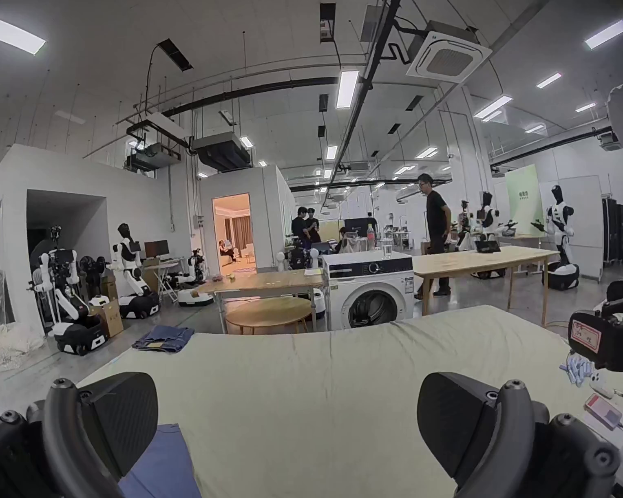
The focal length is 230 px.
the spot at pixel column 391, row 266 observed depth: 1.5 meters
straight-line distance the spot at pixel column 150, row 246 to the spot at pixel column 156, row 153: 2.2 meters
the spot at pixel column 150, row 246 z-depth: 4.4 meters
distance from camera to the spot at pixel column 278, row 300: 2.2 meters
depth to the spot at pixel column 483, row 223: 3.6 meters
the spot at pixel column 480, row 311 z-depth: 1.0 meters
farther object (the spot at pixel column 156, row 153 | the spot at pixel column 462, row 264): the spot at pixel column 156, row 153
